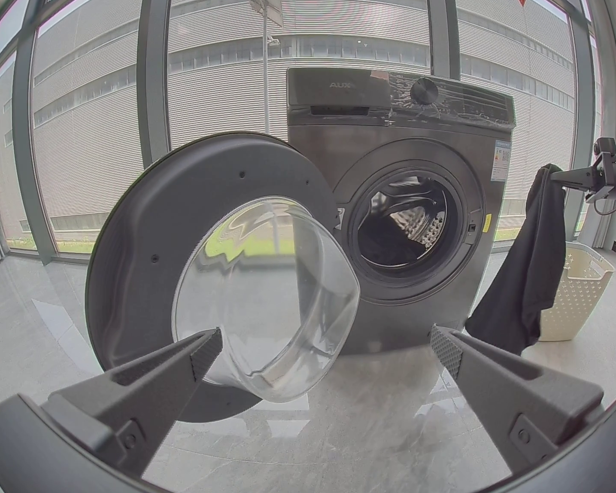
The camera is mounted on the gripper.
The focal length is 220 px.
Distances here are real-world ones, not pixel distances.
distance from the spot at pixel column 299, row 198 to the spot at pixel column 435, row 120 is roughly 36 centimetres
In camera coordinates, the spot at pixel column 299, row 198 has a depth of 34 centimetres.
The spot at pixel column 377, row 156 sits 45 centimetres from the camera.
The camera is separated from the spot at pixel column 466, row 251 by 56 centimetres.
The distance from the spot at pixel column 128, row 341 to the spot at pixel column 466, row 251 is 74 centimetres.
